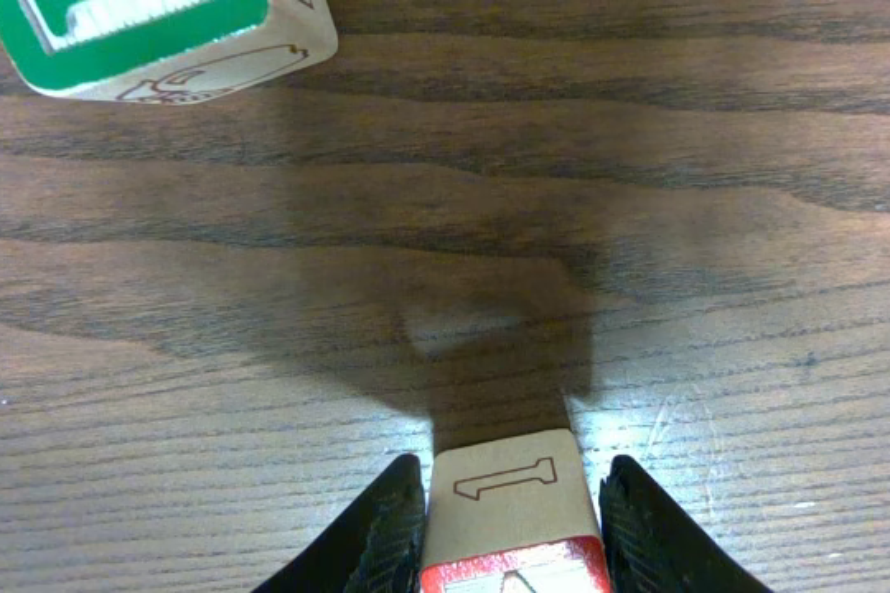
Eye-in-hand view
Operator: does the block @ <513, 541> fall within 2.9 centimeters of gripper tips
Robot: yes
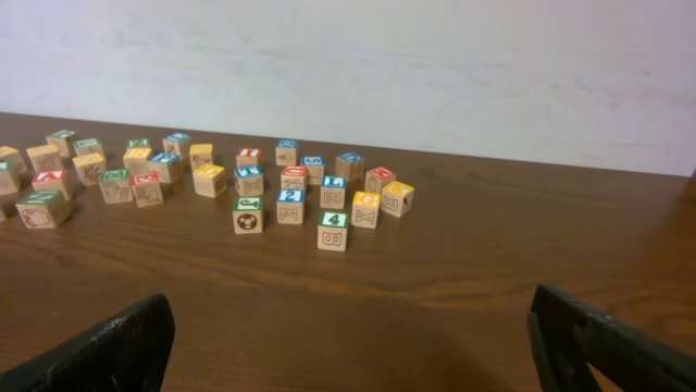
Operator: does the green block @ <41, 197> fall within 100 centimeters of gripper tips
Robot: yes
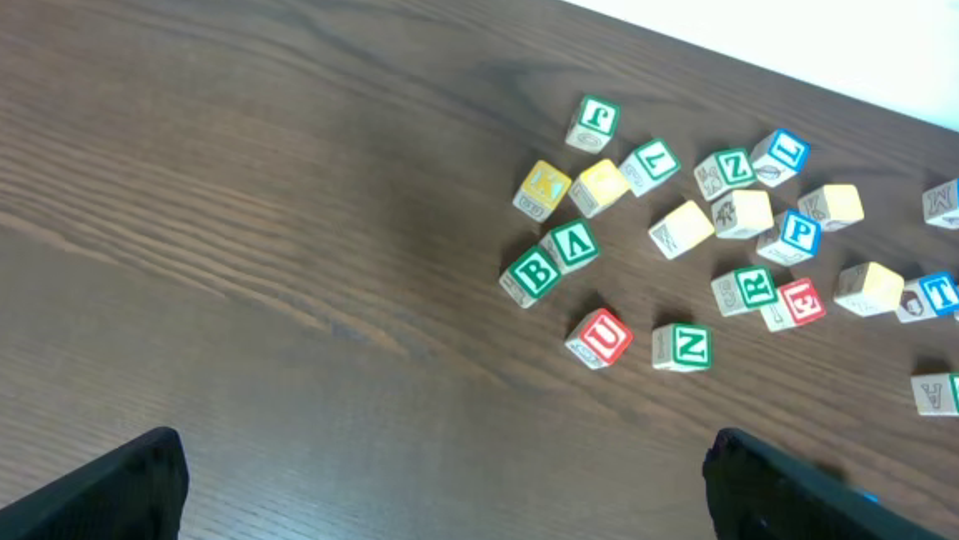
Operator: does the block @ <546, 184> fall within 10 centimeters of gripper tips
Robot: no
